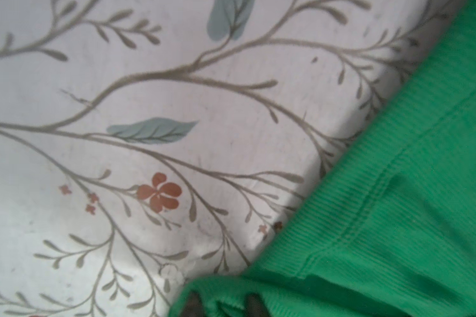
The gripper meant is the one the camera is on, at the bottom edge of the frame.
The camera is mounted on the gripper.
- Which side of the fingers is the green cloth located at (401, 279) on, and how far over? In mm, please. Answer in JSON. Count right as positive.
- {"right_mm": 76}
